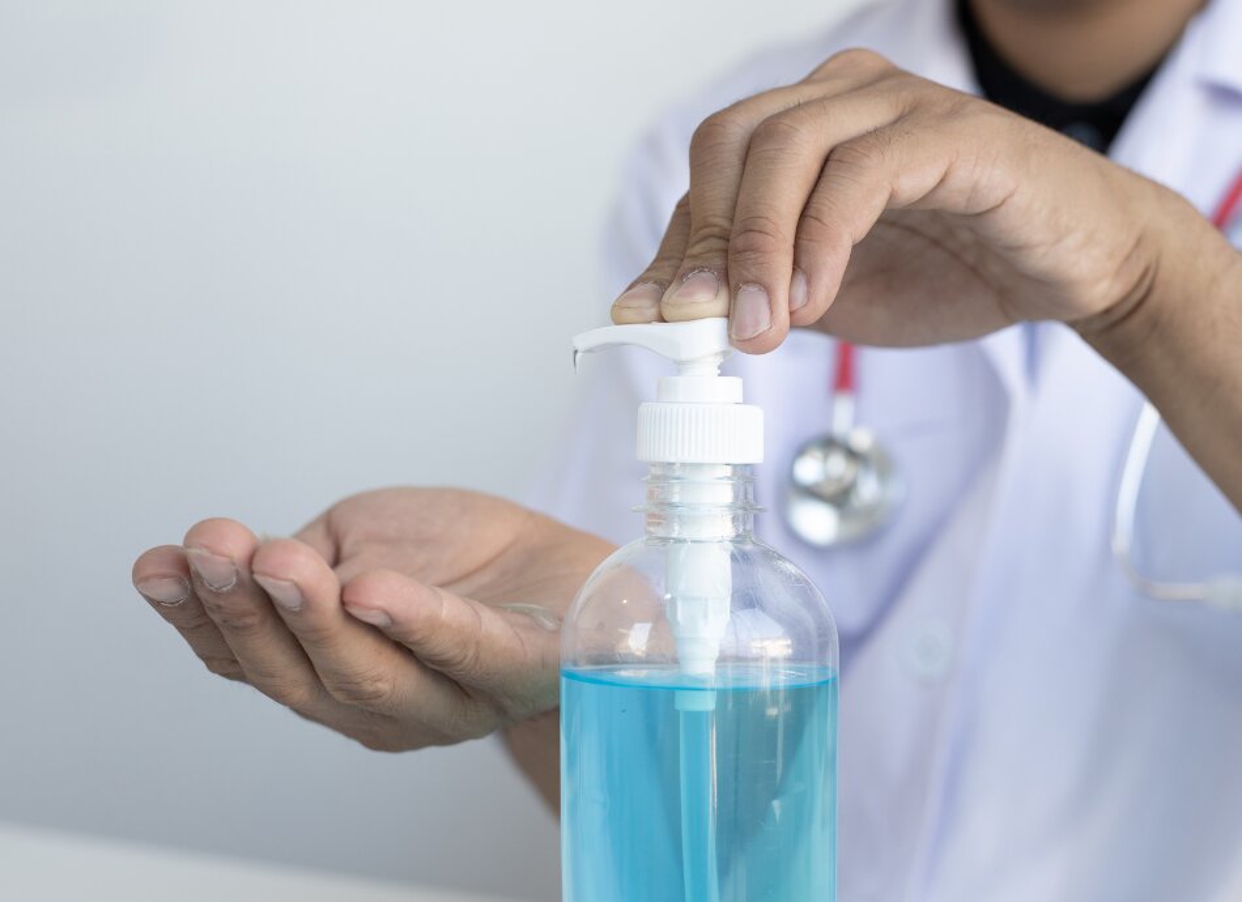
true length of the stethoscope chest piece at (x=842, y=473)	0.07 metres
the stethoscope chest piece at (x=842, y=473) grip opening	0.04 metres
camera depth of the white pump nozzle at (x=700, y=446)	0.49 metres
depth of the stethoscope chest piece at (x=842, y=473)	0.80 metres
